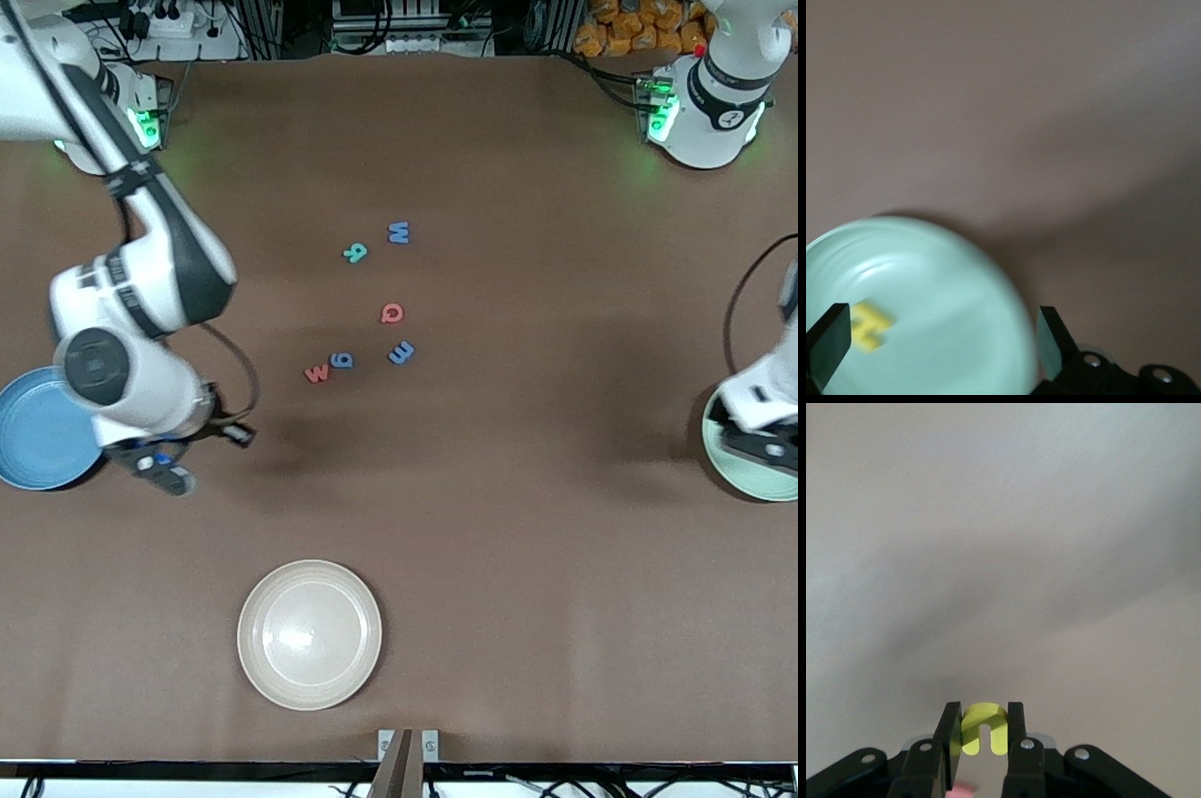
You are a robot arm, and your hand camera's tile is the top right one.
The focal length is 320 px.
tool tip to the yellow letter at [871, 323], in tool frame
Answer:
I'd say 63 millimeters to the left, 42 millimeters down and 82 millimeters forward.
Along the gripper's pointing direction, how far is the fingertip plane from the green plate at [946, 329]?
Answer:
That'd be 73 millimeters.
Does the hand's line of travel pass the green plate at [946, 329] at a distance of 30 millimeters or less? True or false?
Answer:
false
